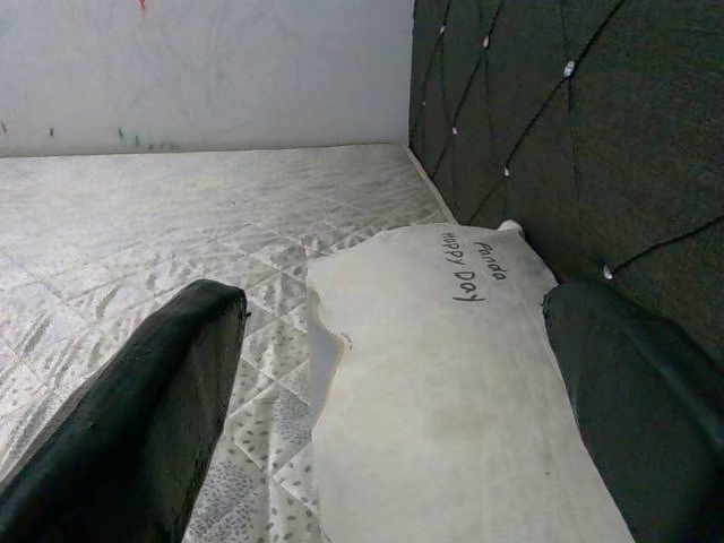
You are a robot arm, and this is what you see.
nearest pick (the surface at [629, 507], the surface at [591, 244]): surface at [629, 507]
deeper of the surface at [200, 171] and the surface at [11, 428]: surface at [200, 171]
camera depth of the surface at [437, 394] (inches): 14.6
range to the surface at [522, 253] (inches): 21.8
